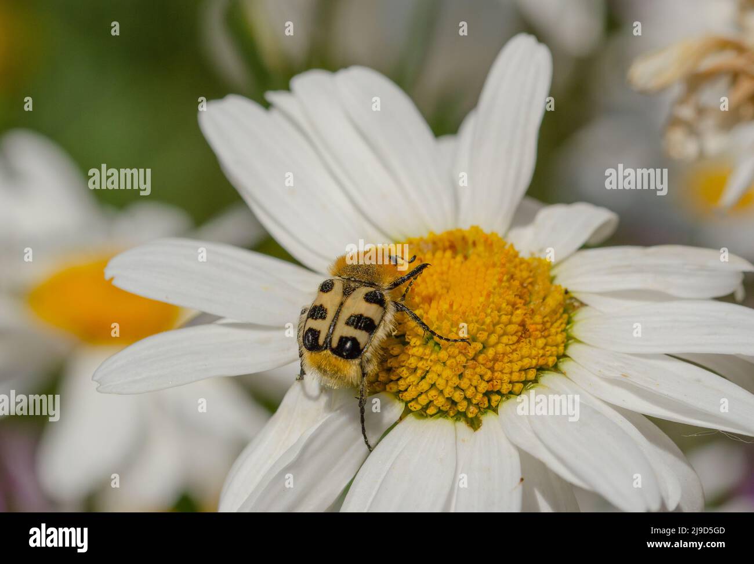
The longest measurement of the white petal at (215, 280) is around 0.7 inches.
The camera sees the bee beetle at a depth of 3.4 inches.
Between the yellow disc floret at (479, 316) and the bee beetle at (354, 324), the distance is 0.5 inches.
A grasp on the white petal at (215, 280) requires a jaw opening of about 0.2 inches.
